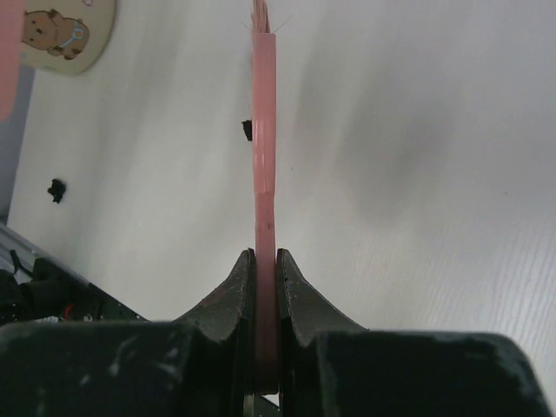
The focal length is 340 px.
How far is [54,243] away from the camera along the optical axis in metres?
0.617

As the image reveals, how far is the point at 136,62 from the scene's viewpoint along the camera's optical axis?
52.4cm

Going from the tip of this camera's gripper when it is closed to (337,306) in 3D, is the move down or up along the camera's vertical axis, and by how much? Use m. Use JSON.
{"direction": "down", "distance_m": 0.081}

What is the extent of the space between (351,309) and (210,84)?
1.098 feet

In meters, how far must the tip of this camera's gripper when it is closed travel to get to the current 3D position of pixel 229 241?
0.290

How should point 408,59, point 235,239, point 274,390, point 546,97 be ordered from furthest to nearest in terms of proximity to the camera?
1. point 235,239
2. point 408,59
3. point 546,97
4. point 274,390

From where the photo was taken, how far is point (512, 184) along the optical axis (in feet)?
0.962

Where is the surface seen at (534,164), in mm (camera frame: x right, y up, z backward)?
(219, 40, -286)

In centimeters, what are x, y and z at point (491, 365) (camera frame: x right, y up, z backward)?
(2.1, -1.5, -3.3)

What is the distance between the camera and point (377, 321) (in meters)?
0.344

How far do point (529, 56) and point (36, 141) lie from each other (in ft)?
2.543

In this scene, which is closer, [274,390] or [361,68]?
[274,390]

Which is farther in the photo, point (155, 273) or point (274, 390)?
point (155, 273)

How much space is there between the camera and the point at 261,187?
149mm

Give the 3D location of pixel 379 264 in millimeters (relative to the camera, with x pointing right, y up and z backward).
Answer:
(103, -54, -345)

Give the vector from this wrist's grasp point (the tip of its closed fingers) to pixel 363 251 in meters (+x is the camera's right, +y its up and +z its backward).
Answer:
(0.092, -0.021, -0.204)

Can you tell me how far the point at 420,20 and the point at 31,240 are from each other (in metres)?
0.739

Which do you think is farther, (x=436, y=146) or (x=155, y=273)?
(x=155, y=273)

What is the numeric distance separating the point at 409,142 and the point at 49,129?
64.3 cm

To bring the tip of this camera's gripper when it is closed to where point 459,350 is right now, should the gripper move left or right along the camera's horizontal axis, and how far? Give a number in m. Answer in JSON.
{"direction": "right", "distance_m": 0.022}

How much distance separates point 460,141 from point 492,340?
324mm

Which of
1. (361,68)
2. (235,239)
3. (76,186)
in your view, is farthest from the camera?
(76,186)

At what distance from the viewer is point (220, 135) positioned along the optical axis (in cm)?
44.4

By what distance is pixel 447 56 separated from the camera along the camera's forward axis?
32.0 centimetres

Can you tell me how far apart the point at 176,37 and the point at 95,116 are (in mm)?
204

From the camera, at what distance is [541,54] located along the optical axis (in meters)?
0.287

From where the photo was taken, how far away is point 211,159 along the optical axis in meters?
0.450
